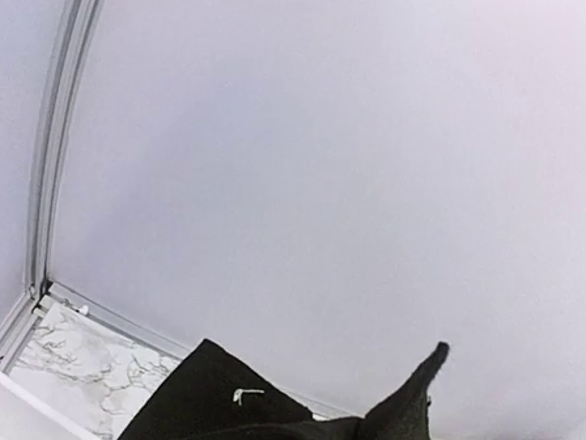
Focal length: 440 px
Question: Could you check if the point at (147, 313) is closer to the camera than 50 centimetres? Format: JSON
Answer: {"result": false}

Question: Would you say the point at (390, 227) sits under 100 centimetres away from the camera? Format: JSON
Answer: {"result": true}

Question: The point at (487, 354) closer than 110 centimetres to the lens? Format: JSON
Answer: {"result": true}

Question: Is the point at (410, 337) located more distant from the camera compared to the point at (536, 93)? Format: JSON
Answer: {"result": true}

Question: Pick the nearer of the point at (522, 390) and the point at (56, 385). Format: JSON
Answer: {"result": "point at (56, 385)"}

